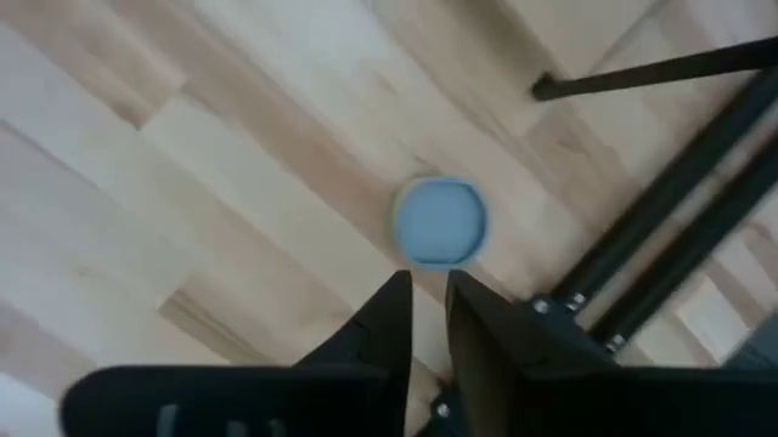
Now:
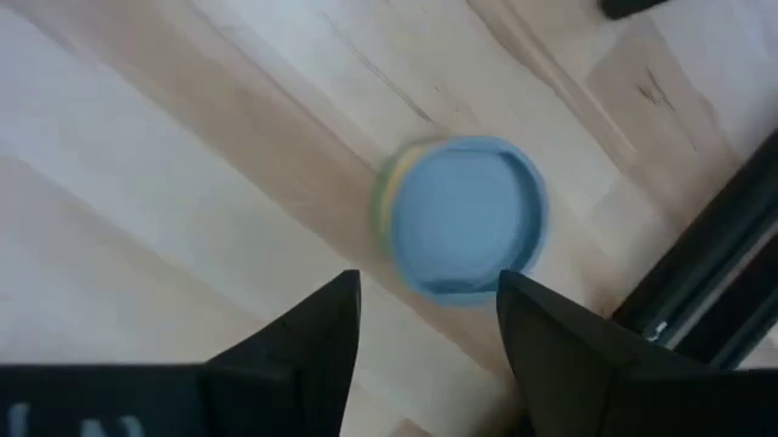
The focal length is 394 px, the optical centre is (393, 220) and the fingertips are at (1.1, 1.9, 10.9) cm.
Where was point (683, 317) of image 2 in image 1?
[597, 290]
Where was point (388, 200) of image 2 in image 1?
[397, 209]
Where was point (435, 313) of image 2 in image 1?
[420, 274]
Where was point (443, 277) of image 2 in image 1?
[425, 253]
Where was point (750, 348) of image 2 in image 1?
[650, 314]
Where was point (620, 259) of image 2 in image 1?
[552, 250]
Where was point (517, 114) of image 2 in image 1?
[477, 158]
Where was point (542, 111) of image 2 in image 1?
[494, 156]
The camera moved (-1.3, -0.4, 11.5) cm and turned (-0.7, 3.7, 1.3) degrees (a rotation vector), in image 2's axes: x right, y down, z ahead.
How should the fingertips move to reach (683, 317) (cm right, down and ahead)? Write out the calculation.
In image 1: (597, 290)
Lens distortion: small
Without the rotation = (597, 290) rotated by (0.7, -3.7, -1.3) degrees = (567, 279)
Shift in x = 567 − 683 = -116 px
Pixels from centre = 567 − 393 = 174 px
Depth = (focal length × move right − pixels from centre × move ahead) / shift = (394 × (-1.3) − 174 × 11.5) / (-116) = (-512.2 − 2001) / (-116) = -2513.2 / (-116) = 21.7 cm
Right of the camera ≈ 16.2 cm
Down from the camera ≈ 5.4 cm
From the fingertips = (right, down, depth) − fingertips = (16.2, 5.4, 21.7) − (1.1, 1.9, 10.9) = (15.1, 3.5, 10.8) cm
Between the fingers? no
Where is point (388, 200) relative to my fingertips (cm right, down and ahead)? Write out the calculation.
In image 1: (397, 209)
Lens distortion: small
Without the rotation = (397, 209) rotated by (0.7, -3.7, -1.3) degrees = (371, 204)
Shift in x = 371 − 388 = -17 px
Pixels from centre = 371 − 393 = -22 px
Depth = (focal length × move right − pixels from centre × move ahead) / shift = (394 × (-1.3) − (-22) × 11.5) / (-17) = (-512.2 − (-253)) / (-17) = -259.2 / (-17) = 15.2 cm
Right of the camera = (x − centre x) × depth / focal length = (388 − 393) × 15.2 / 394 = -0.2 cm
Down from the camera = (y − centre y) × depth / focal length = (200 − 220) × 15.2 / 394 = -0.8 cm
From the fingertips = (right, down, depth) − fingertips = (-0.2, -0.8, 15.2) − (1.1, 1.9, 10.9) = (-1.3, -2.7, 4.3) cm
Between the fingers? no
